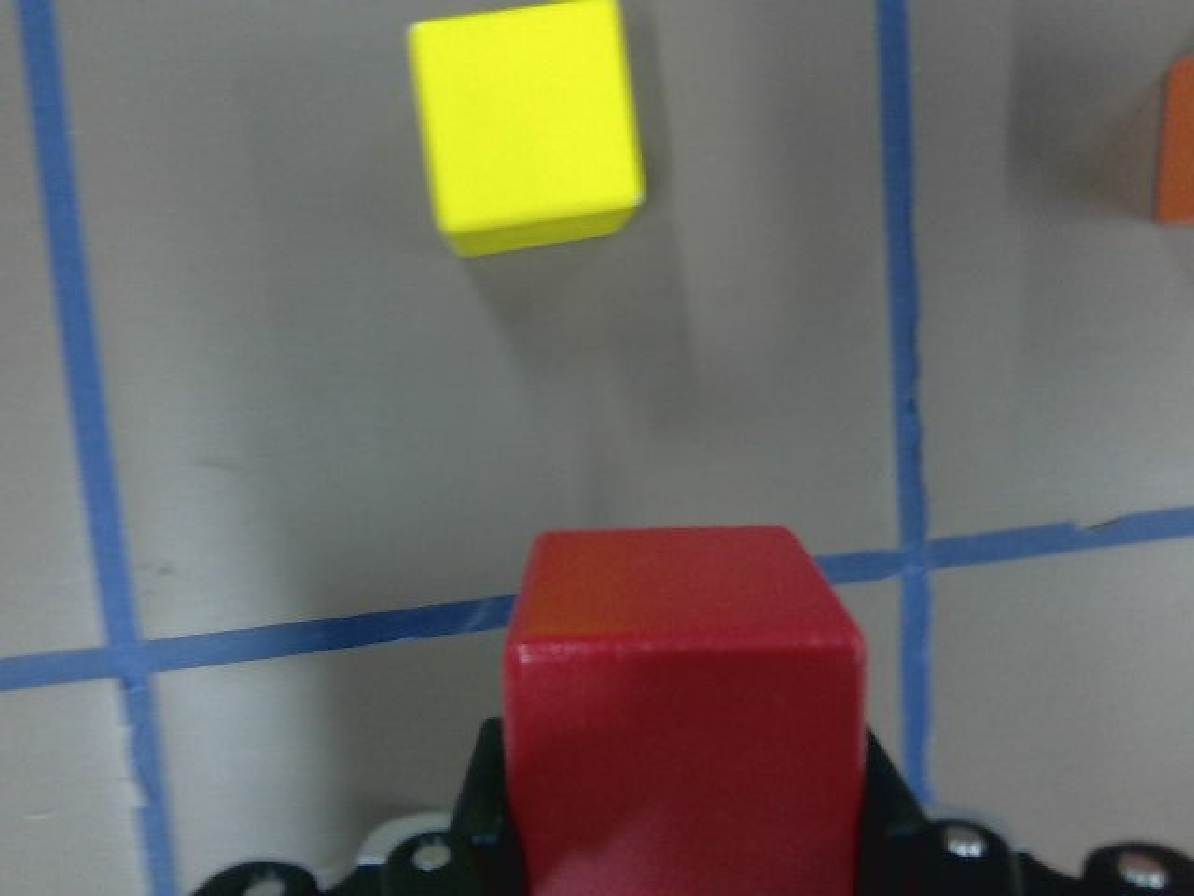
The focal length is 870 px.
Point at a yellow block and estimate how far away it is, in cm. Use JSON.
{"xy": [525, 94], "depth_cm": 21.5}
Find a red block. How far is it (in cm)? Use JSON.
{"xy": [685, 738], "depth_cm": 12.4}
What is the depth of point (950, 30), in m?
0.270
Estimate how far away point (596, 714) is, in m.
0.123
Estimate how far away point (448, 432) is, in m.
0.273
